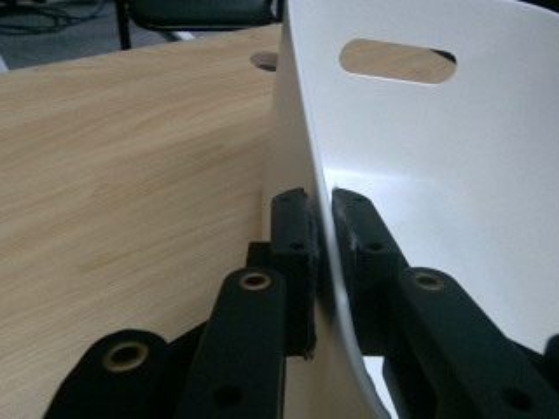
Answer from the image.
Prompt: I'm wondering how far the spot at (524, 187) is from the thin white wall at (453, 175).
Response: approx. 5.5 cm

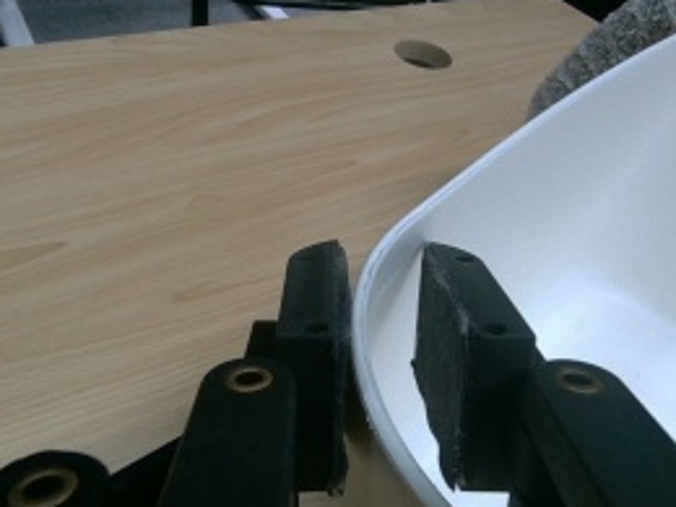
Prompt: I'm wondering how far the spot at (328, 32) is from the spot at (404, 198).
Response: approx. 21.2 cm

